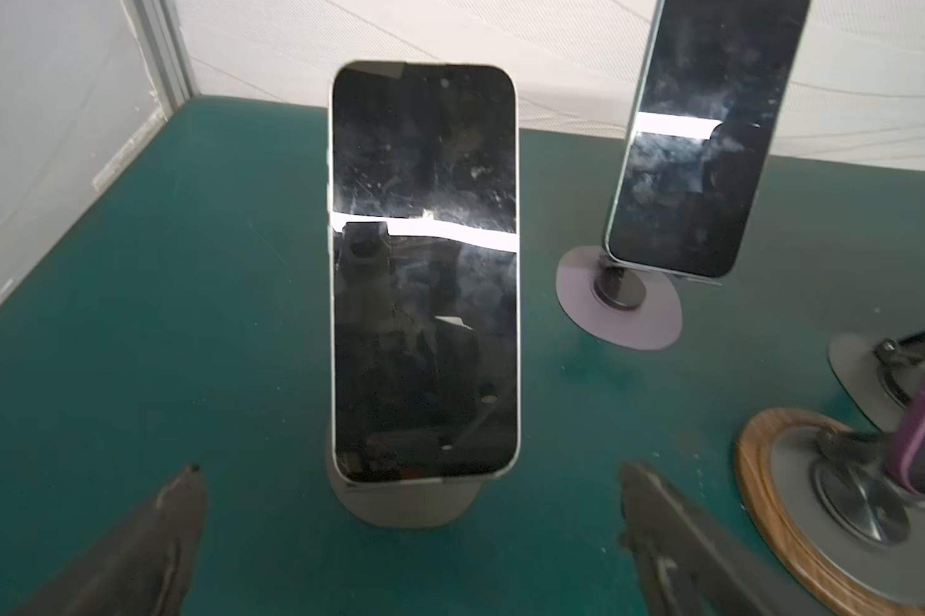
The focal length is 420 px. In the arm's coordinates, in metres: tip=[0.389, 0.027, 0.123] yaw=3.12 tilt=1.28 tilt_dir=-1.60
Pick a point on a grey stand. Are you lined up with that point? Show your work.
Grey stand: at (625, 305)
Where the gripper would land if it went straight down: (396, 603)
Offset right in the image ≈ 0.149 m
Offset up in the image ≈ 0.145 m
Image right, in the arm's axes = (cos(yaw), sin(yaw)) = (cos(3.12), sin(3.12)) = (-1.000, 0.022)
Image up, in the arm's axes = (-sin(yaw), cos(yaw)) = (-0.022, -1.000)
Move = offset right × image right + offset up × image up = 0.149 × (-1.000, 0.022) + 0.145 × (-0.022, -1.000) = (-0.152, -0.142) m
Goal = tip + move = (0.389, 0.027) + (-0.152, -0.142) = (0.237, -0.115) m
Distance to move = √((-0.152)² + (-0.142)²) = 0.208 m
Lined up (within 0.02 m)? 0.208 ≥ 0.02, so no
